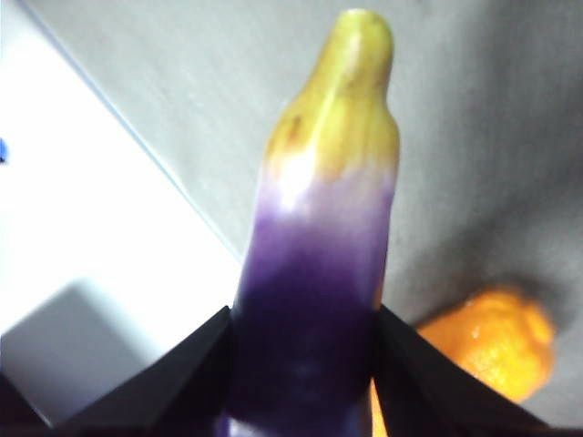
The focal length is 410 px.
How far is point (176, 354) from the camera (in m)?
0.090
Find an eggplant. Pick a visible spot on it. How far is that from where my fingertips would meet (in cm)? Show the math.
Where the fingertips would meet: at (302, 315), depth: about 12.3 cm
Eggplant: at (306, 305), depth: about 8.8 cm
Forward = object depth - fingertip depth = 8.8 - 12.3 = -3.5 cm
Right of the fingertips: about 0.1 cm
Down from the fingertips: about -1.1 cm
Straight-line distance = sqrt(forward^2 + right^2 + down^2) = sqrt((-3.5)^2 + 0.1^2 + (-1.1)^2) = 3.7 cm
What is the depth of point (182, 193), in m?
0.235
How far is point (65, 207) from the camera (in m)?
0.269
